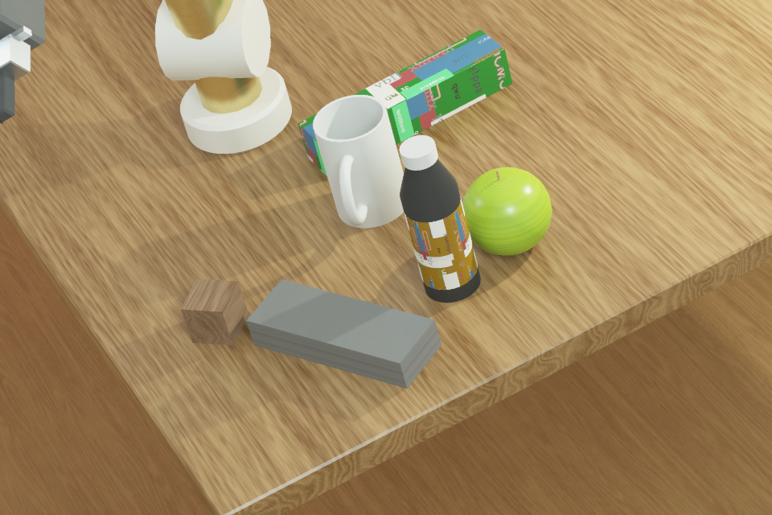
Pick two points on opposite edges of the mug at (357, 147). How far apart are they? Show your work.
Real size ~ 11.8 cm
Endpoints: (343, 98), (380, 225)
Size in the image = sqrt((380 - 343)**2 + (225 - 98)**2) = 132 px
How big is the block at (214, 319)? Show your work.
Real size ~ 5.5 cm
Endpoints: (213, 344), (216, 280)
Size in the image = sqrt((216 - 213)**2 + (344 - 280)**2) = 64 px
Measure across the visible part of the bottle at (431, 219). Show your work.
Real size ~ 4.8 cm
Endpoints: (408, 226), (463, 211)
Size in the image = sqrt((463 - 408)**2 + (226 - 211)**2) = 57 px
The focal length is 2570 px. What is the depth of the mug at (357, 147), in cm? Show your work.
Depth = focal length * real size / size in the image = 2570 * 11.8 / 132 = 229.7 cm
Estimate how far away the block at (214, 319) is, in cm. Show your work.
Depth = focal length * real size / size in the image = 2570 * 5.5 / 64 = 220.9 cm
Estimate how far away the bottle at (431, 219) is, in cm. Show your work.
Depth = focal length * real size / size in the image = 2570 * 4.8 / 57 = 216.4 cm
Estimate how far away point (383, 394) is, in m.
2.124
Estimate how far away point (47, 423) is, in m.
3.398
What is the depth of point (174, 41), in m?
2.365
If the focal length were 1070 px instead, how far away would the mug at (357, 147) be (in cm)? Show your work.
Depth = focal length * real size / size in the image = 1070 * 11.8 / 132 = 95.7 cm
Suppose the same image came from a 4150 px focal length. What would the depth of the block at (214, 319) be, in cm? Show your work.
Depth = focal length * real size / size in the image = 4150 * 5.5 / 64 = 356.6 cm
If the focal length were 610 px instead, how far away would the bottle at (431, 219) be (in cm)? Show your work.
Depth = focal length * real size / size in the image = 610 * 4.8 / 57 = 51.4 cm
